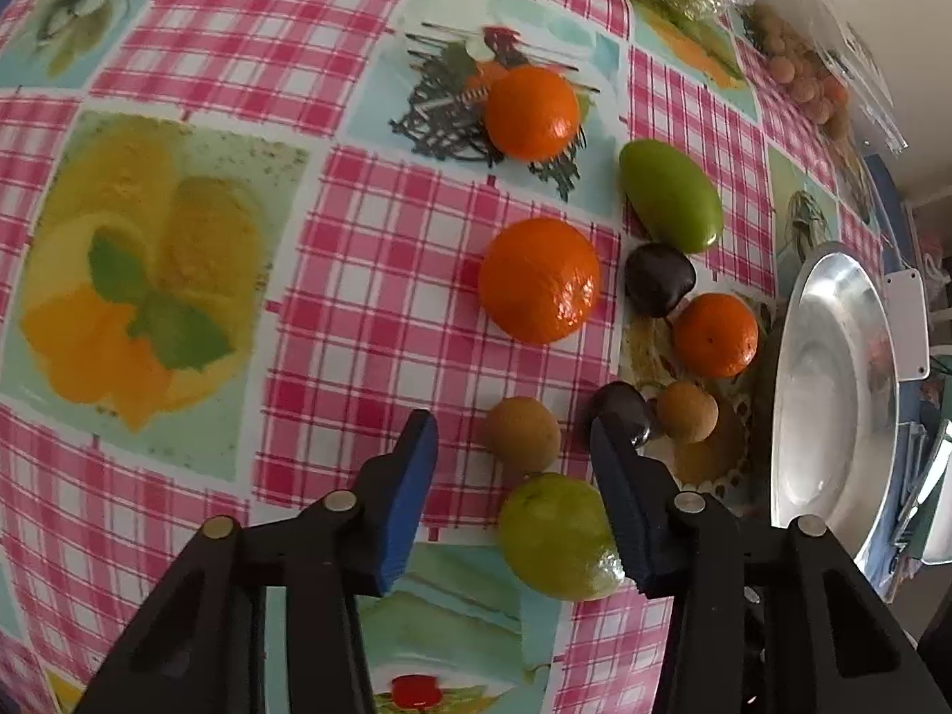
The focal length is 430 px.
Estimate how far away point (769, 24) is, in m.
0.29
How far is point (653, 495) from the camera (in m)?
0.08
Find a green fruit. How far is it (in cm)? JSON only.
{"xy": [559, 537], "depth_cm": 11.3}
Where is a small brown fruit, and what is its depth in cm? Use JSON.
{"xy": [523, 433], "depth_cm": 12.7}
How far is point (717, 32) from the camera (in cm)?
27.0
